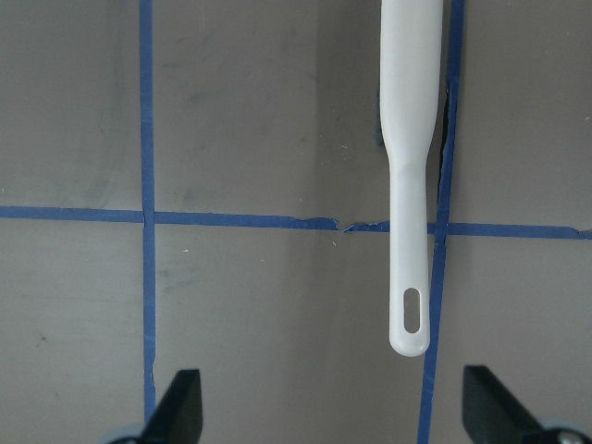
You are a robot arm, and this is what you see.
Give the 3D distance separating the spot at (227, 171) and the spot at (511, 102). Around 22.8 centimeters.
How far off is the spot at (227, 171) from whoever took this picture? Around 34.4 centimeters.
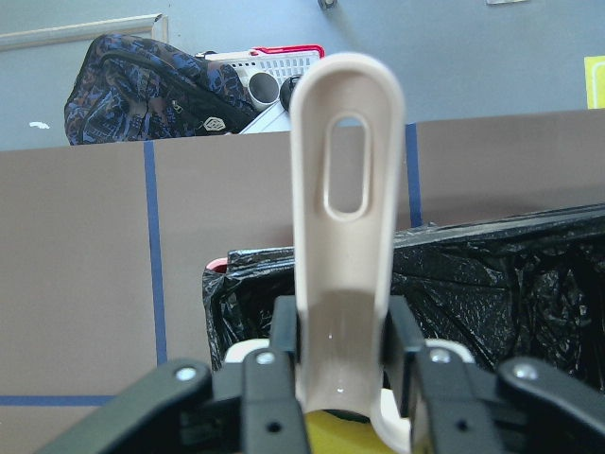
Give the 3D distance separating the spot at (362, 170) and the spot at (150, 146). Around 19.3 centimeters.
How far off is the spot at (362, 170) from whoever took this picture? Around 38.3 centimeters.
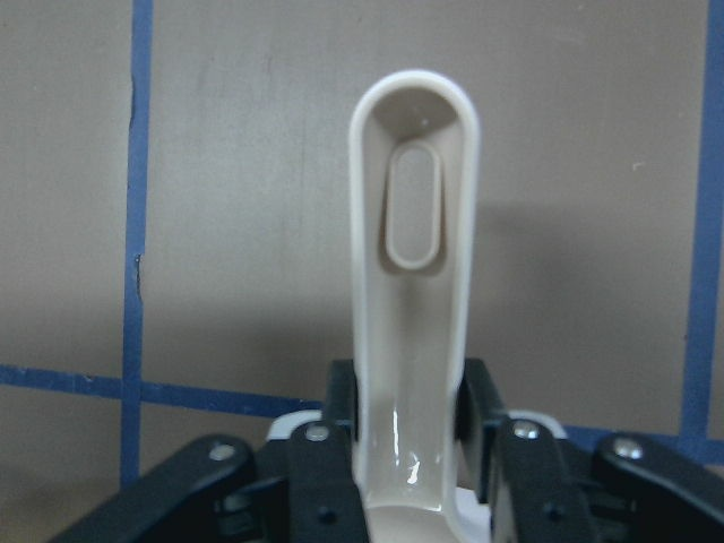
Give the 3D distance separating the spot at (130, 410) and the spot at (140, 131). Around 12.9 centimeters.
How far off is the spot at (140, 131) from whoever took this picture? Around 24.3 centimeters.
